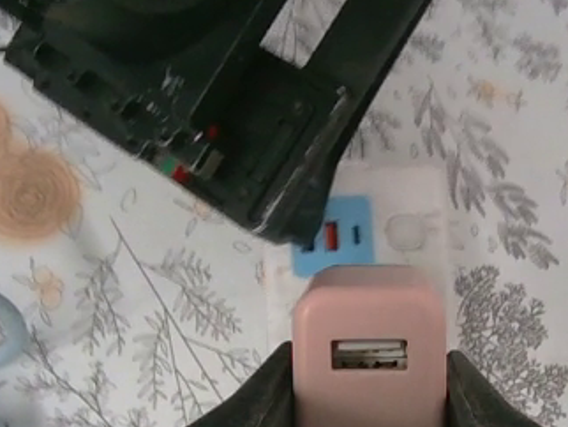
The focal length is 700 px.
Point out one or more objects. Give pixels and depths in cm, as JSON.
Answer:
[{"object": "white USB charger plug", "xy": [369, 392], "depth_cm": 11.1}]

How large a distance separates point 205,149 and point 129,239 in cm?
12.8

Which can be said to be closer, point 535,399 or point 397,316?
point 397,316

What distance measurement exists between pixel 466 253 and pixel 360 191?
0.06 metres

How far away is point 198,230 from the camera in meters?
0.33

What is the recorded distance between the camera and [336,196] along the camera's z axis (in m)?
0.30

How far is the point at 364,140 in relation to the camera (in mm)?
336

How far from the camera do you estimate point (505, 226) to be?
32.1cm

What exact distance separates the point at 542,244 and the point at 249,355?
14.7 cm

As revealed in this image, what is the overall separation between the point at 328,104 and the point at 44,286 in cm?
17.5

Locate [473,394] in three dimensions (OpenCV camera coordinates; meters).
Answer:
(0.031, 0.030, 0.109)

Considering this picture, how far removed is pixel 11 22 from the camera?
35.7 cm

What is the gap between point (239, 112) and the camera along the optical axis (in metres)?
0.22

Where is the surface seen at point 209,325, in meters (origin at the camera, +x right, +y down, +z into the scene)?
(-0.033, 0.050, 0.312)

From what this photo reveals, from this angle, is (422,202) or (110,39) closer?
(110,39)

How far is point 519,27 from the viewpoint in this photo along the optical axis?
13.84 inches

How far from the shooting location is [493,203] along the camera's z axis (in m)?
0.33

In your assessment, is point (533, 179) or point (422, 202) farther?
point (533, 179)
